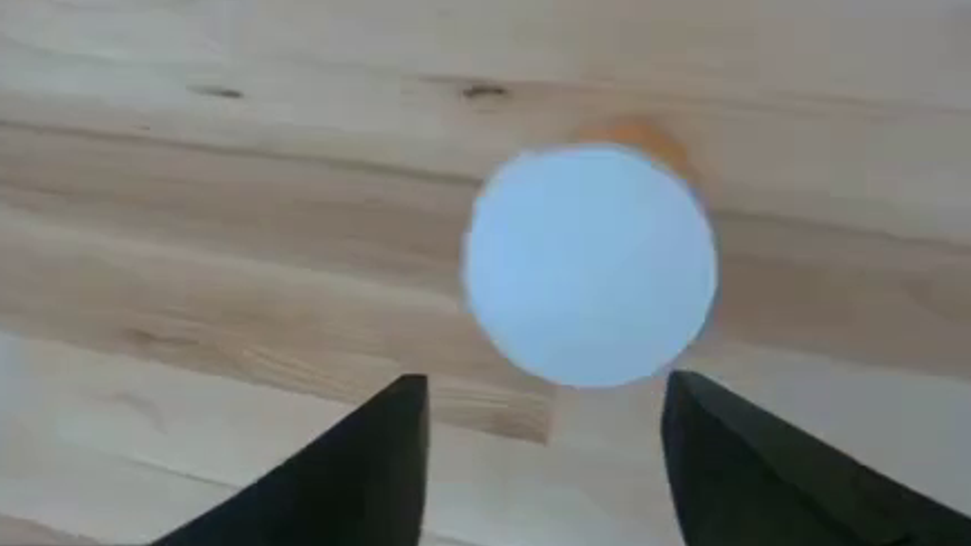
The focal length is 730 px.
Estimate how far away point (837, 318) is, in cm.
18.4
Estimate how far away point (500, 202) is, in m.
0.128
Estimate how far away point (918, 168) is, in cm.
16.8
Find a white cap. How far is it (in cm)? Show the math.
Location: (589, 245)
Opposite edges: (464, 265), (714, 265)
Span in the image = 714 − 464 = 250 px
Actual span ≈ 4.4 cm
Depth = focal length × actual span ÷ span in the image = 730 × 4.4 ÷ 250 = 12.8 cm
